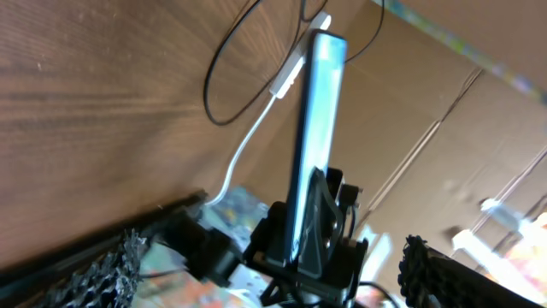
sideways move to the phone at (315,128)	Right 27 millimeters
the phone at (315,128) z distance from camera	173 millimeters
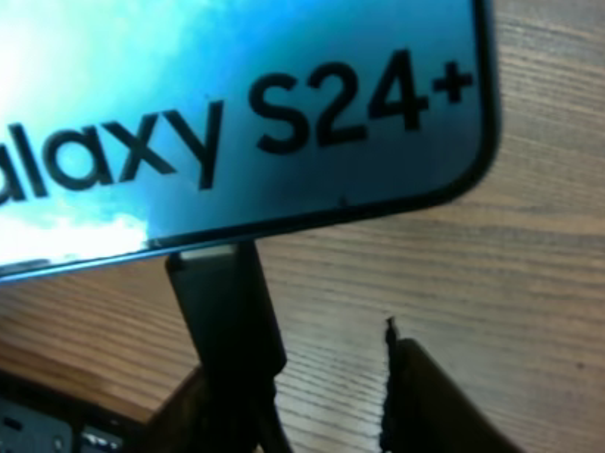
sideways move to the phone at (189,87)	Left 14 millimeters
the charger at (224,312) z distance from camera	62 millimeters
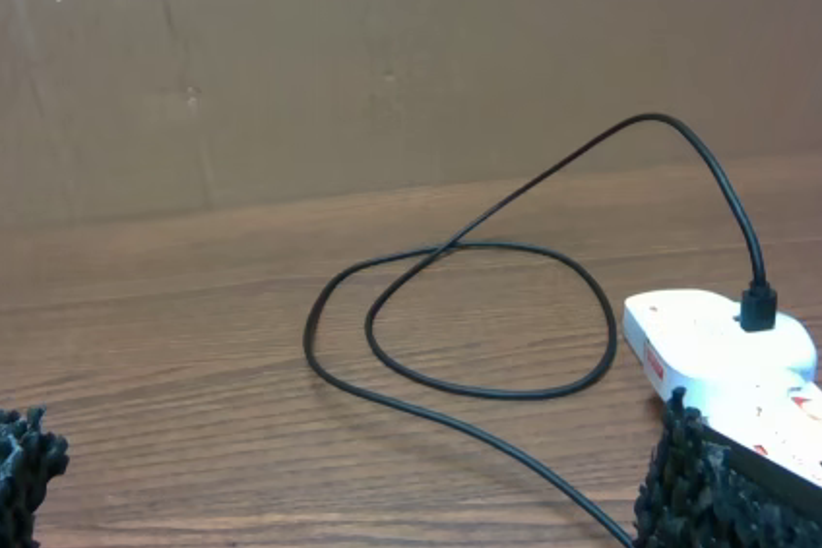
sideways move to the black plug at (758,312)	Right 185 millimeters
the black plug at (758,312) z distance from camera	284 millimeters
